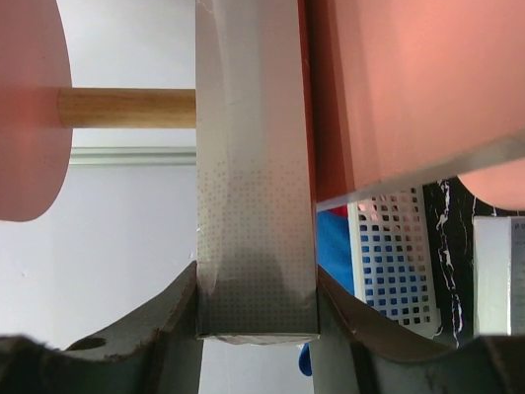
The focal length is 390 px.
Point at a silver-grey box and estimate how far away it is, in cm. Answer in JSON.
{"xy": [520, 251], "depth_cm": 25.3}
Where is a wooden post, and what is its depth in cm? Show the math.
Position in the image: (108, 108)
Opposite edges: (127, 89), (127, 127)
Apparent size = 127 - 89 = 38 px
Actual size ≈ 2.8 cm
Distance = focal length · actual size / apparent size = 390 · 2.8 / 38 = 28.7 cm
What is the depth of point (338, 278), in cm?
40.8
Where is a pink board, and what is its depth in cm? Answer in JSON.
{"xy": [7, 142], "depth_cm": 19.9}
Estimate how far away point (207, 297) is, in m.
0.115
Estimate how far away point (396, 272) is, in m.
0.383
